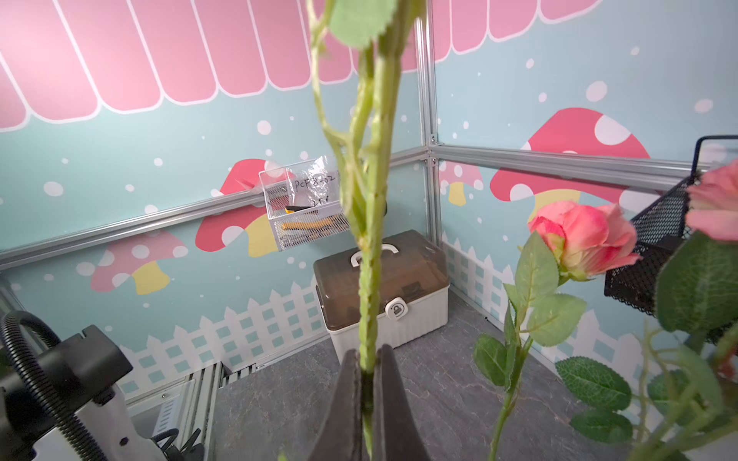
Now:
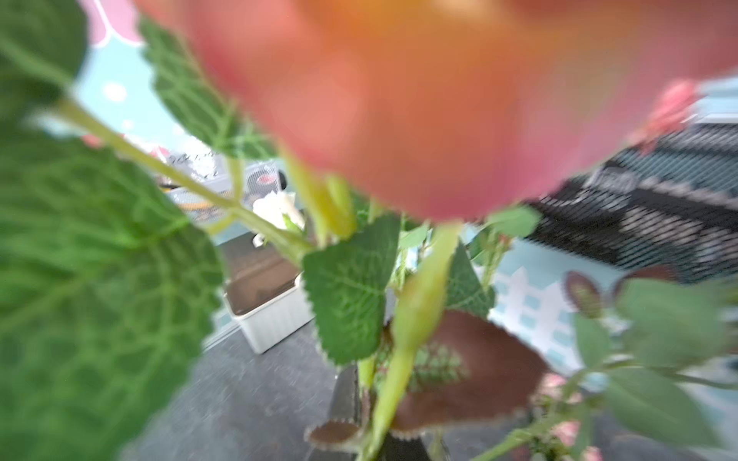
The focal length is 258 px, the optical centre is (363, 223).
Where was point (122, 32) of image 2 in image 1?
[274, 80]
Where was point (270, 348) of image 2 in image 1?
hidden
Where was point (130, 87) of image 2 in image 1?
[273, 123]
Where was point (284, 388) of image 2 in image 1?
hidden
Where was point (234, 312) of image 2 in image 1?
[328, 326]
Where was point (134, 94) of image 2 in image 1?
[275, 129]
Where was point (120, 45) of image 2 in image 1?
[272, 90]
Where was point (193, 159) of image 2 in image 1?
[312, 184]
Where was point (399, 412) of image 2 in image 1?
moved
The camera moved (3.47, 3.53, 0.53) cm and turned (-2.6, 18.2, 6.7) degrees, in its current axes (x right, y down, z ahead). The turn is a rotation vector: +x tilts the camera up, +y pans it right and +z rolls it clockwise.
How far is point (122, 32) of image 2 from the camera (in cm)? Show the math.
Match in image 1: (274, 80)
Lens distortion: small, but non-square pixels can throw off triangulation
Estimated depth ≈ 47.7 cm
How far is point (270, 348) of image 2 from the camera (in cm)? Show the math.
Match in image 1: hidden, so can't triangulate
Estimated depth ≈ 62.6 cm
